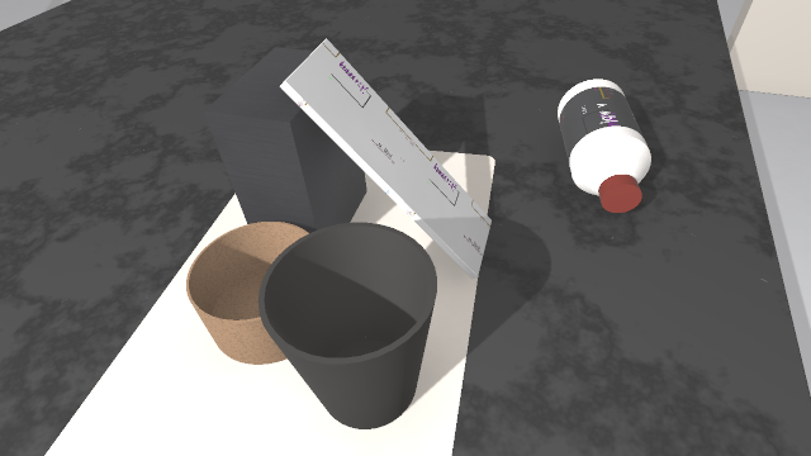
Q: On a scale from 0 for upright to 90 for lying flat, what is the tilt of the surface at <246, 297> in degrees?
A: Approx. 90°.
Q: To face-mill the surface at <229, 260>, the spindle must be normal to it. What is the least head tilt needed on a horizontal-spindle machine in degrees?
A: Approx. 0°.
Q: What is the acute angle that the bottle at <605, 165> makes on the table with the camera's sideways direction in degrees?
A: Approx. 84°.
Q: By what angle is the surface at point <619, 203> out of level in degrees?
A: Approx. 90°.
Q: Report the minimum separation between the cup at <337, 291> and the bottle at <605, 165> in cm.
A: Approx. 19 centimeters.
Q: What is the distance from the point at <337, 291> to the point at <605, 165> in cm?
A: Approx. 24 centimeters.
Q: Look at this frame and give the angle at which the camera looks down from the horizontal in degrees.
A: Approx. 44°.
